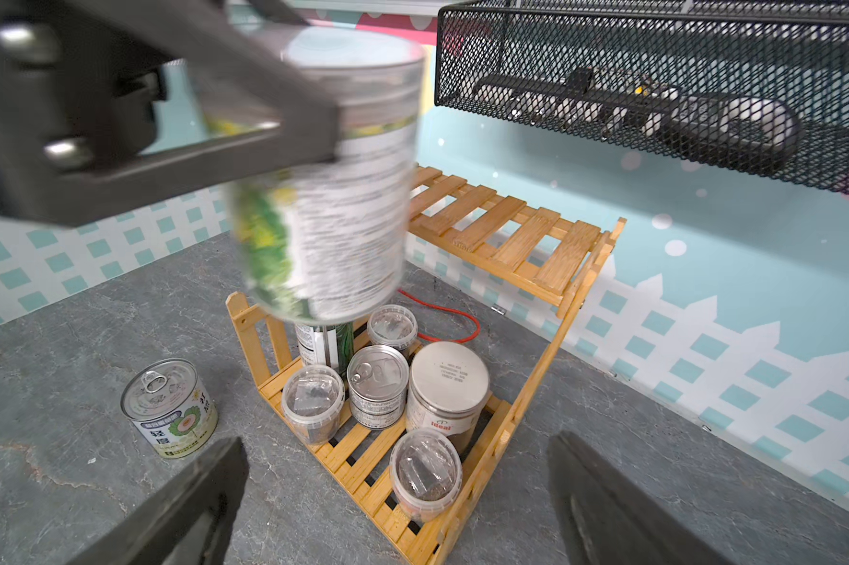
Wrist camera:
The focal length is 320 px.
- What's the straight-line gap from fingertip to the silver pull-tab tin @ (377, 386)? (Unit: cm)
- 29.7 cm
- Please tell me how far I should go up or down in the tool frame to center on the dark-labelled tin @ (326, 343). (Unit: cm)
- 15.2 cm down
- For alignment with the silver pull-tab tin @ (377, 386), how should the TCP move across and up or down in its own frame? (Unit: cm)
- 2.5 cm left, 19.0 cm down
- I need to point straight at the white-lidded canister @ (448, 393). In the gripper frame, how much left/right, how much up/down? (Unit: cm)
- 5.3 cm right, 16.0 cm down
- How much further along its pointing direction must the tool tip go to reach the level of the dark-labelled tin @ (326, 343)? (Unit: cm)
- 25.4 cm
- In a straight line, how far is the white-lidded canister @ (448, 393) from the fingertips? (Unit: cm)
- 25.1 cm
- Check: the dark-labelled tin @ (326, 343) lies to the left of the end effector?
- yes
